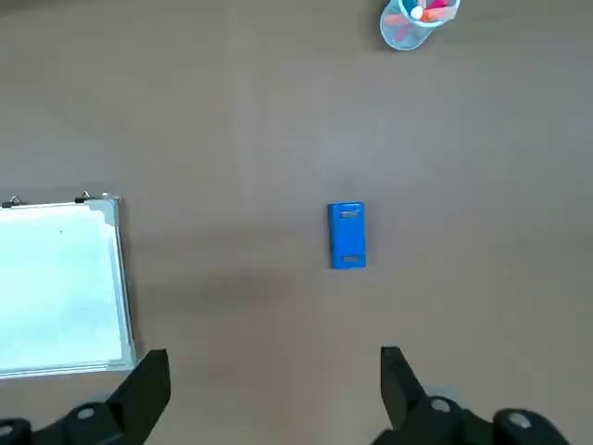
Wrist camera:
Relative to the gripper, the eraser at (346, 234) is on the right.
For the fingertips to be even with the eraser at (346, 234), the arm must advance 42.6 cm.
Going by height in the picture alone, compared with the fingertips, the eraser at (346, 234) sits higher.
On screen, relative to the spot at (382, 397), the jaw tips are higher.
